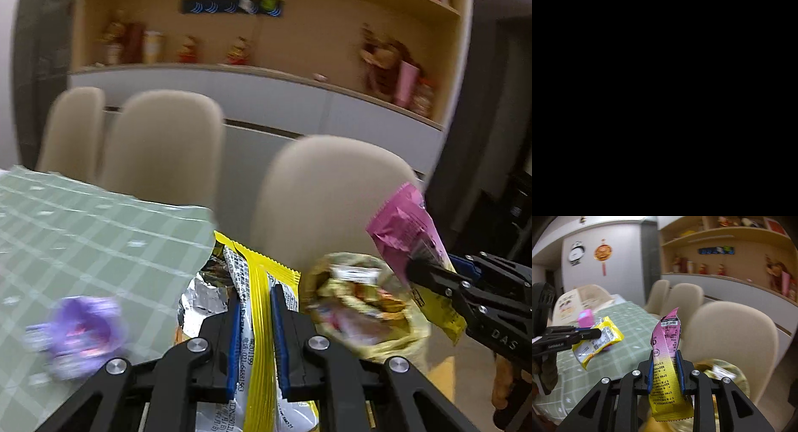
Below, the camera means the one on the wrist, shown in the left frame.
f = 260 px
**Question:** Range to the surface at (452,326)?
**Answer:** About 14.7 cm.

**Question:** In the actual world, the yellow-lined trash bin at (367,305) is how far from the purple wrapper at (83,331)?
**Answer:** About 35.8 cm.

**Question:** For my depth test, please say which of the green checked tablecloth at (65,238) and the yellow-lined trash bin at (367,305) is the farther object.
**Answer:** The yellow-lined trash bin.

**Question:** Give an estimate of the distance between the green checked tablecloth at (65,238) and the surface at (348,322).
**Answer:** About 40.7 cm.

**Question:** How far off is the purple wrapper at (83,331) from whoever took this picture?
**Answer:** About 16.1 cm.

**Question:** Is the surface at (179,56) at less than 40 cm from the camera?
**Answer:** No.

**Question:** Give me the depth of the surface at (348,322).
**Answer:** About 34.5 cm.

